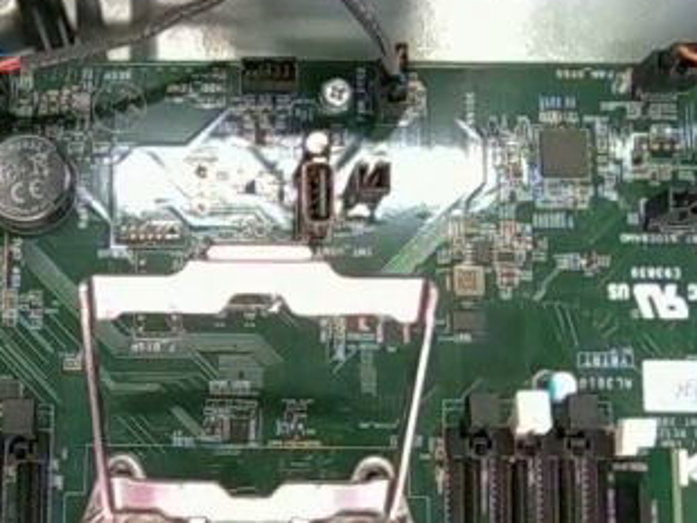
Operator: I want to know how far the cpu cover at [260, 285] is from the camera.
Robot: 0.151 meters.
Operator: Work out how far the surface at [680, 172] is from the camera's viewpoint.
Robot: 0.221 meters.
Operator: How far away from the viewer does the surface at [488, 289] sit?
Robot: 0.209 meters.
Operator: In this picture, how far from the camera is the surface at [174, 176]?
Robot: 0.205 meters.
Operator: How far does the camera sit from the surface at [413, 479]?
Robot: 0.197 meters.
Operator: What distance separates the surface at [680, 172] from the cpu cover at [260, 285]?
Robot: 0.116 meters.
